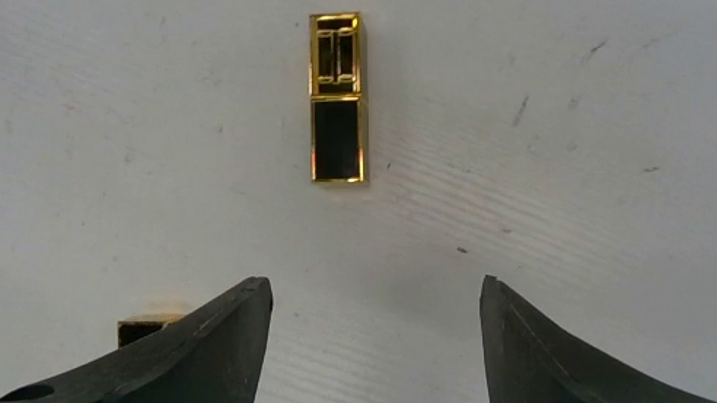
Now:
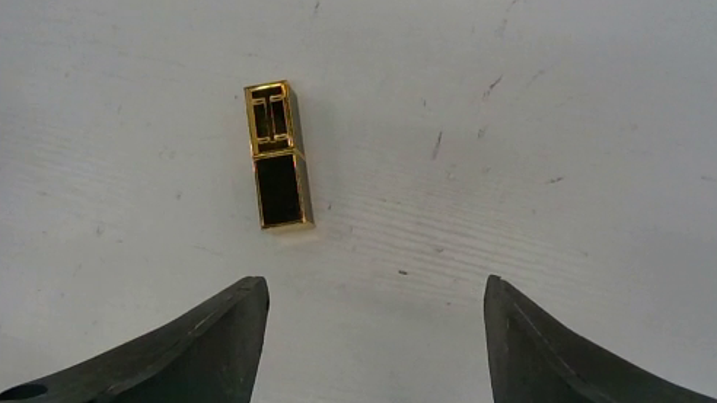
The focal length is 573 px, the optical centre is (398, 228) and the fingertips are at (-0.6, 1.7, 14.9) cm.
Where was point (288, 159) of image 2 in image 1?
[351, 106]
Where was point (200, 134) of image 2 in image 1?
[251, 62]
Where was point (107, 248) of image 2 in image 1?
[135, 178]
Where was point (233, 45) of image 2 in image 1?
out of view
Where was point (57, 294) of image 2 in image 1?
[77, 222]
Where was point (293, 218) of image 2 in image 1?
[349, 175]
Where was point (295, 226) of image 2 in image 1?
[348, 182]
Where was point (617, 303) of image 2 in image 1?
[696, 317]
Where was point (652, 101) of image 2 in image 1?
out of view
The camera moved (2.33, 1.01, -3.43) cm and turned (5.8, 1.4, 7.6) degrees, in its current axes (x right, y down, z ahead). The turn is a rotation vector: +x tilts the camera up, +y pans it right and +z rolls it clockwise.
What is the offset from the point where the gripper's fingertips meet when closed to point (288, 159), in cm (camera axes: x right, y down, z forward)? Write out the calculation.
Same point in image 1: (351, 106)
Lens distortion: small
Corrected for the turn = (351, 106) rotated by (-5.8, -1.4, -7.6) degrees = (326, 173)
Parallax in x = 326 − 288 = 38 px
Pixels from centre = 326 − 398 = -72 px
Depth = (focal length × move right − pixels from centre × move ahead) / parallax = (573 × 2.33 − (-72) × (-3.43)) / 38 = (1335.09 − 246.96) / 38 = 1088.13 / 38 = 28.6 cm
Right of the camera = (x − centre x) × depth / focal length = (288 − 398) × 28.6 / 573 = -5.5 cm
Down from the camera = (y − centre y) × depth / focal length = (159 − 228) × 28.6 / 573 = -3.4 cm
Offset = (right, down, depth) − fingertips = (-5.5, -3.4, 28.6) − (-0.6, 1.7, 14.9) = (-4.9, -5.1, 13.7) cm
Between the fingers? no
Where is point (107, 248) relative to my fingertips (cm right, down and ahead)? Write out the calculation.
Same point in image 1: (135, 178)
Lens distortion: small
Corrected for the turn = (135, 178) rotated by (-5.8, -1.4, -7.6) degrees = (118, 272)
Parallax in y = 272 − 248 = 24 px
Pixels from centre = 272 − 228 = 44 px
Depth = (focal length × move down − pixels from centre × move ahead) / parallax = (573 × 1.01 − 44 × (-3.43)) / 24 = (578.73 − (-150.92)) / 24 = 729.65 / 24 = 30.4 cm
Right of the camera ≈ -15.6 cm
Down from the camera ≈ 1.1 cm
Offset = (right, down, depth) − fingertips = (-15.6, 1.1, 30.4) − (-0.6, 1.7, 14.9) = (-15.0, -0.6, 15.5) cm
Between the fingers? no
